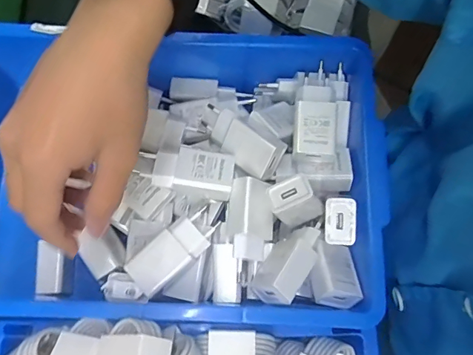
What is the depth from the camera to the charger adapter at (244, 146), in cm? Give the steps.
Opposite edges: (202, 114), (278, 165)
True span across the line of sight ~ 7.9 cm
Apparent span = sqrt((278 - 202)**2 + (165 - 114)**2) = 92 px
Focal length ~ 430 px
Distance = focal length * true span / apparent span = 430 * 7.9 / 92 = 36.9 cm
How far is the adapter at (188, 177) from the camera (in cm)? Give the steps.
Opposite edges: (153, 165), (233, 180)
True span across the line of sight ~ 6.7 cm
Apparent span = sqrt((233 - 153)**2 + (180 - 165)**2) = 81 px
Distance = focal length * true span / apparent span = 430 * 6.7 / 81 = 35.6 cm
